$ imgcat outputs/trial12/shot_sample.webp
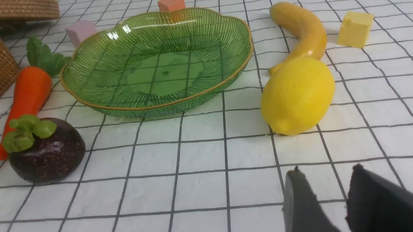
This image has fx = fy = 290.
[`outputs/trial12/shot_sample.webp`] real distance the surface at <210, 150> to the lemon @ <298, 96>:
4 inches.
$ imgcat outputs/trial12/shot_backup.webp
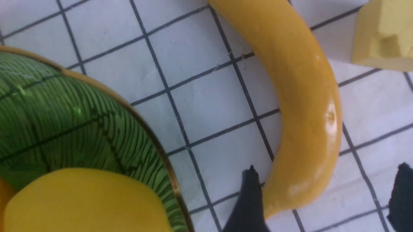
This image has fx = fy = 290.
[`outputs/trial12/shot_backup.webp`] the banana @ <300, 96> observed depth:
6 inches.
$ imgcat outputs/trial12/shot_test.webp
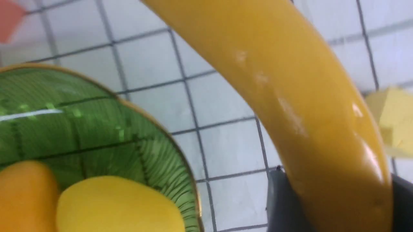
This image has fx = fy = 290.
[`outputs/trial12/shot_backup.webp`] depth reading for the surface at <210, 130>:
8 inches.
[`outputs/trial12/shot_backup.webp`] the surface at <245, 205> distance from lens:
3 inches.
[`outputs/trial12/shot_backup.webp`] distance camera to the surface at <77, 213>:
6 inches.
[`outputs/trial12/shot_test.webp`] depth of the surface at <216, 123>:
9 inches.
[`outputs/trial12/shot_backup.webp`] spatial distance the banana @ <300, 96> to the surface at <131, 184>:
4 inches.
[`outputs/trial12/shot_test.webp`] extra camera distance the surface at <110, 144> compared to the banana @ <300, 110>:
7 inches.
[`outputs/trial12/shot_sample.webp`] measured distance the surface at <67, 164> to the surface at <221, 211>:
6 inches.
